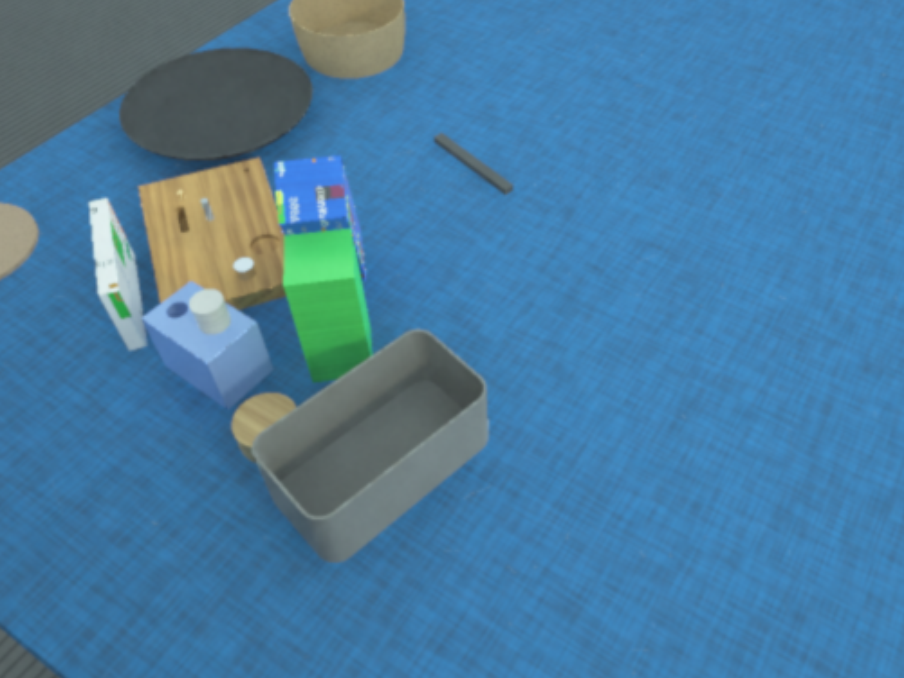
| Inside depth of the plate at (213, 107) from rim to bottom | 16 mm |
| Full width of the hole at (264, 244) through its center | 23 mm |
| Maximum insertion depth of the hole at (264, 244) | 4 mm |
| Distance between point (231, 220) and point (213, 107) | 177 mm |
